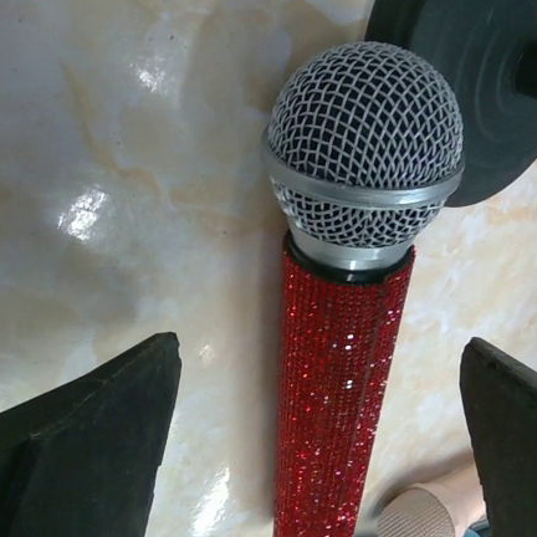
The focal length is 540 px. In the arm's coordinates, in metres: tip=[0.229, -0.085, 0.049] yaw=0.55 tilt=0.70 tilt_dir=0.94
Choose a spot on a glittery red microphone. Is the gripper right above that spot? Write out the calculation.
Glittery red microphone: at (362, 147)
Going straight down, the gripper lands at: (280, 320)
Gap right in the image ≈ 0.010 m
Gap up in the image ≈ 0.058 m
Image right, in the arm's axes = (cos(yaw), sin(yaw)) = (cos(0.55), sin(0.55)) = (0.853, 0.523)
Image up, in the arm's axes = (-sin(yaw), cos(yaw)) = (-0.523, 0.853)
Move = gap right × image right + gap up × image up = 0.010 × (0.853, 0.523) + 0.058 × (-0.523, 0.853) = (-0.022, 0.055) m
New position = tip + move = (0.229, -0.085) + (-0.022, 0.055) = (0.207, -0.030) m
Length of the move = √((-0.022)² + 0.055²) = 0.059 m
Lined up (within 0.02 m)? 0.059 ≥ 0.02, so no
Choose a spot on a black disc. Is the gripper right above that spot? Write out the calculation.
Black disc: at (465, 22)
Going straight down, the gripper lands at: (280, 320)
Gap right in the image ≈ 0.068 m
Gap up in the image ≈ 0.074 m
Image right, in the arm's axes = (cos(yaw), sin(yaw)) = (cos(0.55), sin(0.55)) = (0.853, 0.523)
Image up, in the arm's axes = (-sin(yaw), cos(yaw)) = (-0.523, 0.853)
Move = gap right × image right + gap up × image up = 0.068 × (0.853, 0.523) + 0.074 × (-0.523, 0.853) = (0.019, 0.099) m
New position = tip + move = (0.229, -0.085) + (0.019, 0.099) = (0.248, 0.014) m
Length of the move = √(0.019² + 0.099²) = 0.101 m
Lined up (within 0.02 m)? 0.101 ≥ 0.02, so no
